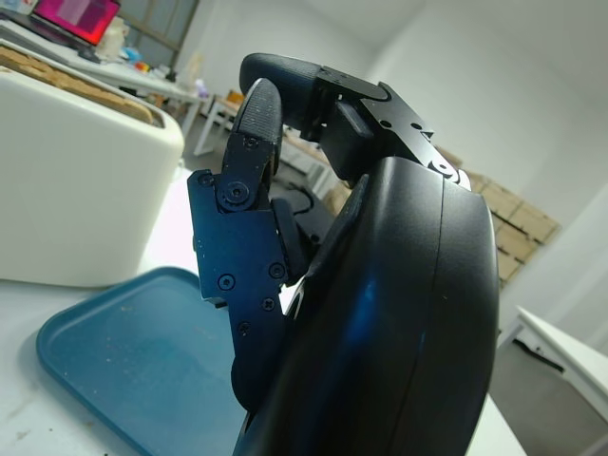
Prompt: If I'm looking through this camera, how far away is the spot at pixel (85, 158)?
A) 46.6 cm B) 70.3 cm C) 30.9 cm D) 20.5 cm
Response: D

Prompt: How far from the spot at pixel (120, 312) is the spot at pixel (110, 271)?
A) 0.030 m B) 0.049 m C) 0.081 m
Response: B

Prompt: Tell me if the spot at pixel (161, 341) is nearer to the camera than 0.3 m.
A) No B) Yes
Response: B

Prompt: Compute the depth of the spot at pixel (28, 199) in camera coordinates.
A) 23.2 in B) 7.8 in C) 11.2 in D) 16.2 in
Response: B

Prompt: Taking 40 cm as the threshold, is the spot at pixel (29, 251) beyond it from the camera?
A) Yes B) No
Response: B

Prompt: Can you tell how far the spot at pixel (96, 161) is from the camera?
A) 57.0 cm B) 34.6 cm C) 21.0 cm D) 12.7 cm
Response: C

